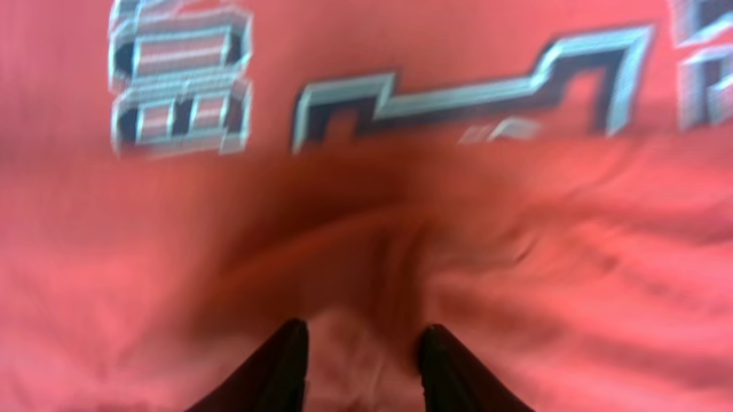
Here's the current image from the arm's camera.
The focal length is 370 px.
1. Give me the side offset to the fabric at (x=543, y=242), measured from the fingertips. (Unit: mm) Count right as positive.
+59
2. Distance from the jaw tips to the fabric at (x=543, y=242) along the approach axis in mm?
35
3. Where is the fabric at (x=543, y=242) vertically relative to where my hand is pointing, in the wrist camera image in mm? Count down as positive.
-8
